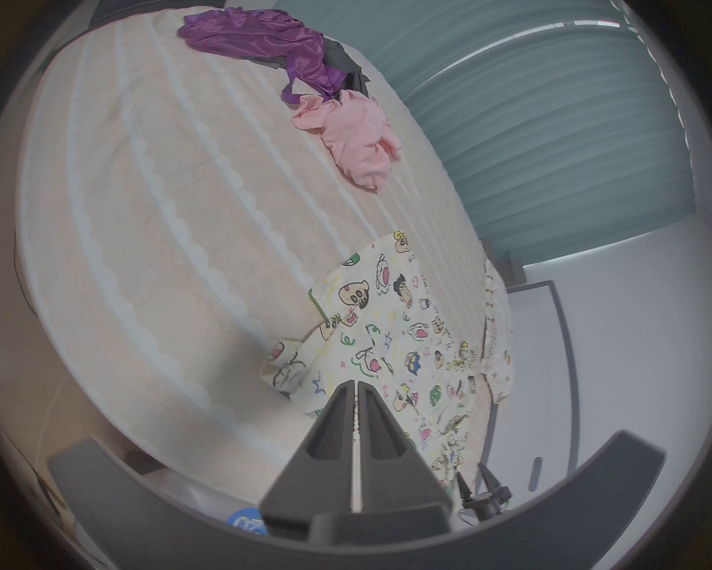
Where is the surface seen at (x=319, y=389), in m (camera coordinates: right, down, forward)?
(-0.036, 0.104, 0.174)

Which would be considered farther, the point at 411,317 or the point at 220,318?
the point at 411,317

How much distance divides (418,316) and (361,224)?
204 mm

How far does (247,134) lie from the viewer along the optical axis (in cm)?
19.0

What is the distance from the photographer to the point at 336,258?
0.254 m

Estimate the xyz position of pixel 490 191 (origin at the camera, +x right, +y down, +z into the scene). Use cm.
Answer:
(101.1, -70.0, 116.6)

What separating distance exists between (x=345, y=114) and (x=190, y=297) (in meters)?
0.344

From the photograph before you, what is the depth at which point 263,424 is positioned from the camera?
0.143 meters

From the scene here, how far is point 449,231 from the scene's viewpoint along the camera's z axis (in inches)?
26.05

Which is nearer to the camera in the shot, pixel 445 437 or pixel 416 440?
pixel 416 440

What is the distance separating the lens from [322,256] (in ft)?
0.780

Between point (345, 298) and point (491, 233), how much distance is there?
5.596 ft

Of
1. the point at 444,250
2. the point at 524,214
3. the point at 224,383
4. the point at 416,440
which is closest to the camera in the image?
the point at 224,383

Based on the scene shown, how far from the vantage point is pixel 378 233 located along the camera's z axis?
328 millimetres

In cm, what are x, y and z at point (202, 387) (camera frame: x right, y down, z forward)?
(-12.5, 8.4, 11.9)

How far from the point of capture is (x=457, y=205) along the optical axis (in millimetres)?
933

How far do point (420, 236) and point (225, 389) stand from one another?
0.470m

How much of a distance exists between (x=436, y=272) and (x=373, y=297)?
27.1cm

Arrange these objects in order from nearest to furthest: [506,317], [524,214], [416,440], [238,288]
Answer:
1. [238,288]
2. [416,440]
3. [506,317]
4. [524,214]

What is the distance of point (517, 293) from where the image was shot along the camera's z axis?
1.178 metres

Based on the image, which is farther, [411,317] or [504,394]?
[504,394]

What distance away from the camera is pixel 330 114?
0.256 m

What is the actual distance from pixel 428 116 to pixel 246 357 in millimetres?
1619
